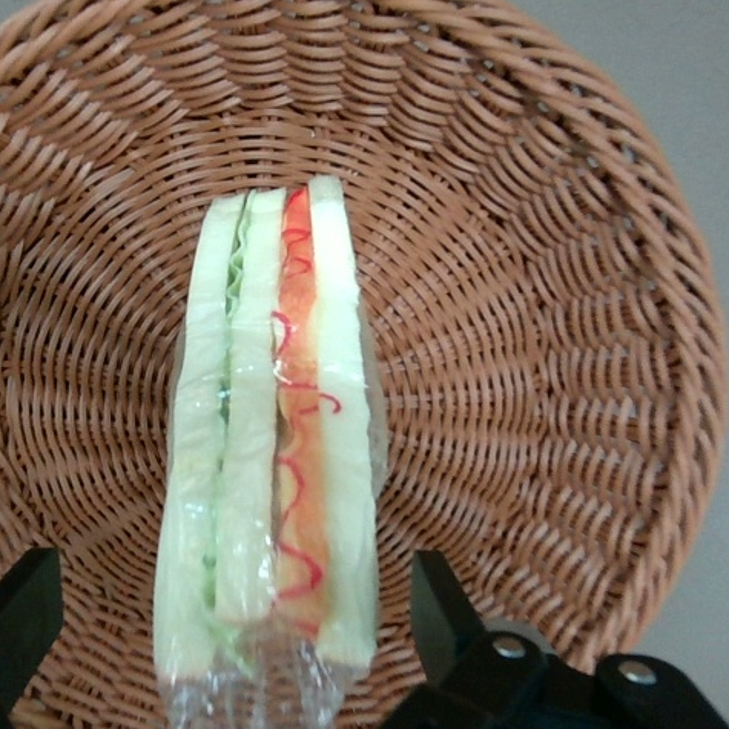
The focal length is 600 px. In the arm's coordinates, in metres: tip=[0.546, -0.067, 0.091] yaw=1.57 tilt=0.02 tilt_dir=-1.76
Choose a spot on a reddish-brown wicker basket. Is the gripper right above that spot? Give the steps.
Reddish-brown wicker basket: pixel (20, 298)
Going straight down, the gripper lands at: (240, 559)
Offset right in the image ≈ -0.090 m
Offset up in the image ≈ 0.069 m
Image right, in the arm's axes = (cos(yaw), sin(yaw)) = (cos(1.57), sin(1.57)) = (0.001, 1.000)
Image up, in the arm's axes = (-sin(yaw), cos(yaw)) = (-1.000, 0.001)
Move = offset right · image right + offset up · image up = -0.090 · (0.001, 1.000) + 0.069 · (-1.000, 0.001) = (-0.069, -0.090) m
Target = tip + move = (0.546, -0.067) + (-0.069, -0.090) = (0.477, -0.157) m
Length of the move = √((-0.069)² + (-0.090)²) = 0.113 m
Lined up (within 0.02 m)? 0.113 ≥ 0.02, so no
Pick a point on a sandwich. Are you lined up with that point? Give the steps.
Sandwich: pixel (273, 455)
Going straight down, the gripper lands at: (240, 559)
Offset right in the image ≈ 0.011 m
Offset up in the image ≈ 0.035 m
Image right, in the arm's axes = (cos(yaw), sin(yaw)) = (cos(1.57), sin(1.57)) = (0.001, 1.000)
Image up, in the arm's axes = (-sin(yaw), cos(yaw)) = (-1.000, 0.001)
Move = offset right · image right + offset up · image up = 0.011 · (0.001, 1.000) + 0.035 · (-1.000, 0.001) = (-0.035, 0.011) m
Target = tip + move = (0.546, -0.067) + (-0.035, 0.011) = (0.511, -0.056) m
Length of the move = √((-0.035)² + 0.011²) = 0.037 m
Lined up (within 0.02 m)? 0.037 ≥ 0.02, so no
